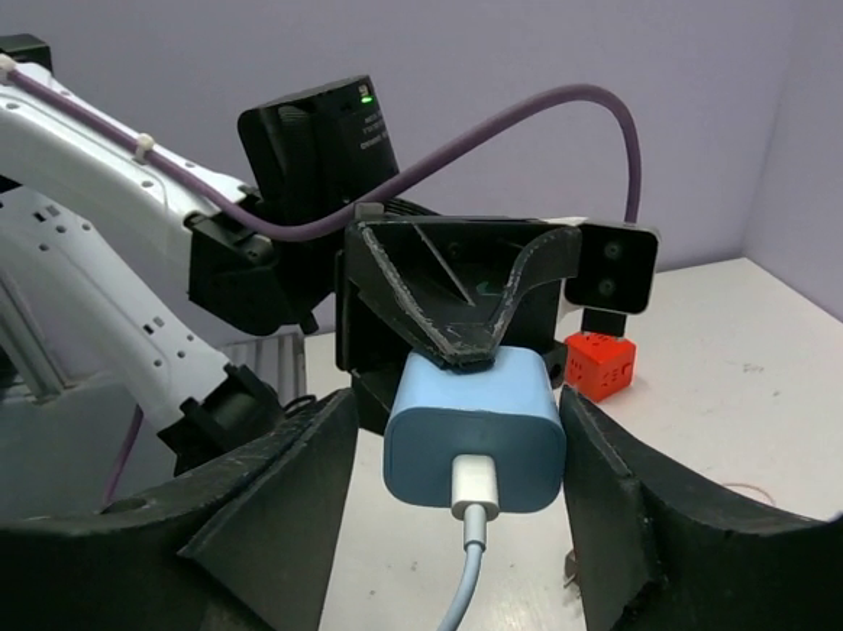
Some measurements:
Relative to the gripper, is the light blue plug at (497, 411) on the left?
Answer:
no
